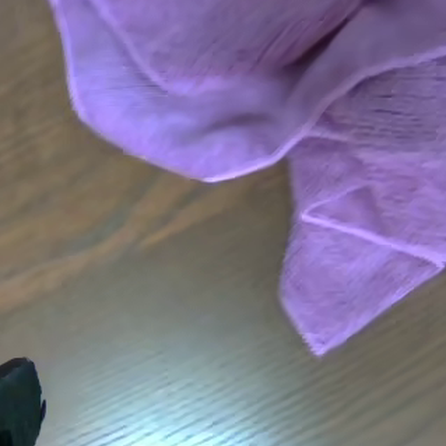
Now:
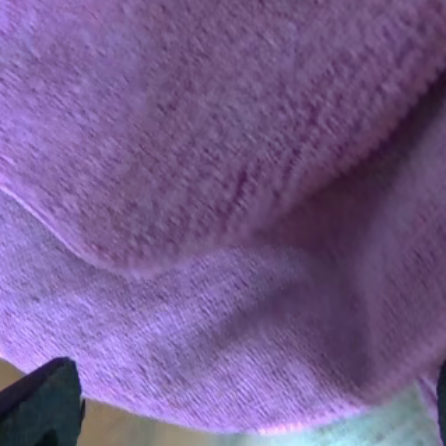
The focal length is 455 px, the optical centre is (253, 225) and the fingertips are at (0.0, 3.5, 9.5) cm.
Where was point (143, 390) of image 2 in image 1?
[158, 149]
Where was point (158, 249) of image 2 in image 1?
[191, 78]
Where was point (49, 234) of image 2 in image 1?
[133, 60]
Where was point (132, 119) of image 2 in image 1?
[192, 18]
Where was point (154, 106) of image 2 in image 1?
[205, 16]
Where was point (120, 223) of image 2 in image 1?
[175, 62]
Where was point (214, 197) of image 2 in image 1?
[226, 59]
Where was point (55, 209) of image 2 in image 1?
[140, 47]
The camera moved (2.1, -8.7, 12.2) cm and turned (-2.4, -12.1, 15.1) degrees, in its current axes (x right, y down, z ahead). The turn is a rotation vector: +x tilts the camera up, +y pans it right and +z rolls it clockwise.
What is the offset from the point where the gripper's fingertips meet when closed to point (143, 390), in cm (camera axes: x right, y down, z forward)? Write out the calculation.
Match in image 1: (158, 149)
Lens distortion: small
With the camera's turn undone = (158, 149) rotated by (2.4, 12.1, -15.1) degrees = (235, 146)
Disparity in y = 146 - 390 = -244 px
Pixels from centre = 146 - 225 = -79 px
Depth = (focal length * move down - pixels from centre * move ahead) / disparity = (455 * (-8.7) - (-79) * 12.2) / (-244) = (-3958.5 - (-963.8)) / (-244) = -2994.7 / (-244) = 12.3 cm
Right of the camera = (x - centre x) * depth / focal length = (143 - 253) * 12.3 / 455 = -3.0 cm
Down from the camera = (y - centre y) * depth / focal length = (390 - 225) * 12.3 / 455 = 4.5 cm
From the fingertips = (right, down, depth) - fingertips = (-3.0, 4.5, 12.3) - (0.0, 3.5, 9.5) = (-3.0, 1.0, 2.8) cm
Between the fingers? no
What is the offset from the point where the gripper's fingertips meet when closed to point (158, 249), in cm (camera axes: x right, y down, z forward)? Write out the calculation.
Match in image 1: (191, 78)
Lens distortion: small
With the camera's turn undone = (191, 78) rotated by (2.4, 12.1, -15.1) degrees = (248, 68)
Disparity in y = 68 - 249 = -181 px
Pixels from centre = 68 - 225 = -157 px
Depth = (focal length * move down - pixels from centre * move ahead) / disparity = (455 * (-8.7) - (-157) * 12.2) / (-181) = (-3958.5 - (-1915.4)) / (-181) = -2043.1 / (-181) = 11.3 cm
Right of the camera = (x - centre x) * depth / focal length = (158 - 253) * 11.3 / 455 = -2.4 cm
Down from the camera = (y - centre y) * depth / focal length = (249 - 225) * 11.3 / 455 = 0.6 cm
From the fingertips = (right, down, depth) - fingertips = (-2.4, 0.6, 11.3) - (0.0, 3.5, 9.5) = (-2.4, -2.9, 1.8) cm
Between the fingers? no
